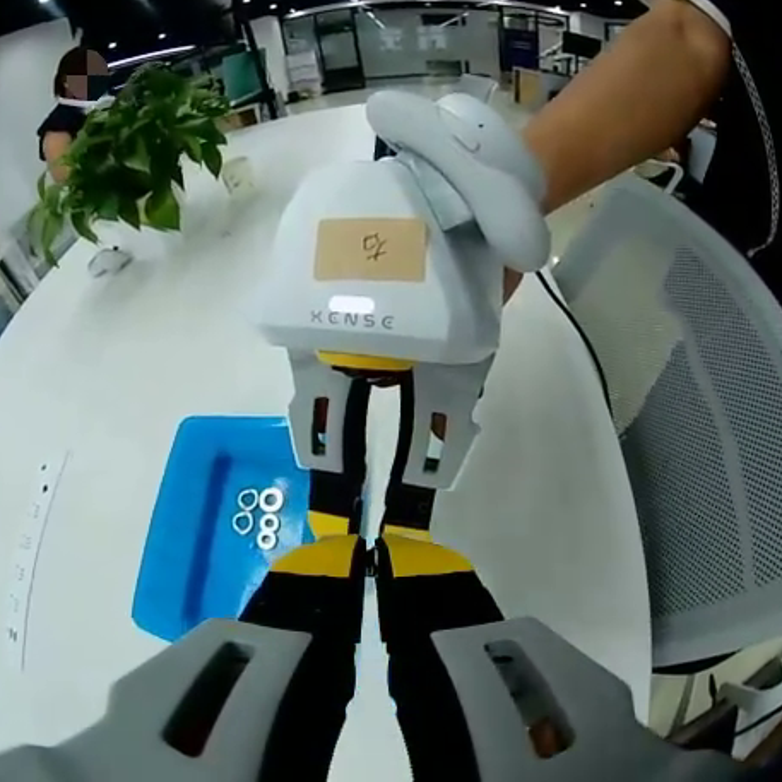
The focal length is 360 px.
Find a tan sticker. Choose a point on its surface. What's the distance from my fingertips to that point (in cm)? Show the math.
Where the fingertips would meet: at (379, 542), depth ≈ 11.6 cm
Tan sticker: at (358, 247), depth ≈ 7.7 cm
Ahead = object depth − fingertip depth = 7.7 − 11.6 = -3.9 cm
Right of the fingertips ≈ -0.6 cm
Down from the fingertips ≈ -8.7 cm
Distance = √(ahead² + right² + down²) = √((-3.9)² + (-0.6)² + (-8.7)²) = 9.6 cm
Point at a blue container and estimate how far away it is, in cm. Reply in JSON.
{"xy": [202, 568], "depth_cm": 22.6}
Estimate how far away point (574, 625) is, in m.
0.170
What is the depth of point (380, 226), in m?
0.077
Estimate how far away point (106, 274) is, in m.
0.576
